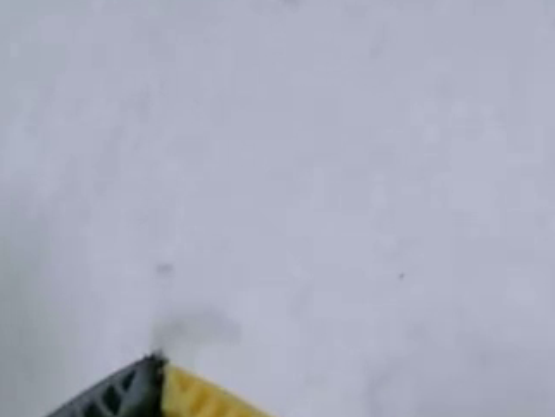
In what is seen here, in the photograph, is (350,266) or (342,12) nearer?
(350,266)

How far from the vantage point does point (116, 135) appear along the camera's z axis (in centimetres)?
20.3

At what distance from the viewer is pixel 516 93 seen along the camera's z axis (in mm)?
221

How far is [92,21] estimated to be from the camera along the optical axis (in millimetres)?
216

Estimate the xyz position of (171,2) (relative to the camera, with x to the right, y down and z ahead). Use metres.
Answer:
(-0.030, -0.058, 0.222)

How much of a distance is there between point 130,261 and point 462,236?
3.30 inches

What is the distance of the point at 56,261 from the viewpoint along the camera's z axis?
187 millimetres

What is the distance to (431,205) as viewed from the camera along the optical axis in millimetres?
205

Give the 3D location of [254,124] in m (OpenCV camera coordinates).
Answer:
(-0.006, -0.022, 0.209)

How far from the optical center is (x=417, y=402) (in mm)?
183

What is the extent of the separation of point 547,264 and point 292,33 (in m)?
0.091

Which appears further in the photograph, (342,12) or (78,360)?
(342,12)

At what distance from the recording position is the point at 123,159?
0.657ft

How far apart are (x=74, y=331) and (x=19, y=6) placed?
9.6cm

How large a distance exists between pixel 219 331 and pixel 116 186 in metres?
0.046

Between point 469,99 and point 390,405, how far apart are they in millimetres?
88

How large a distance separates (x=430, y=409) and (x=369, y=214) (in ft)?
0.164

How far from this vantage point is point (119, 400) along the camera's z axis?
0.117 metres

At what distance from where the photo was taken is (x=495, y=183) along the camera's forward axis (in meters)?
0.209

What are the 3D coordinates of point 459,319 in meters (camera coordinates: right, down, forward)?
(0.044, 0.027, 0.193)
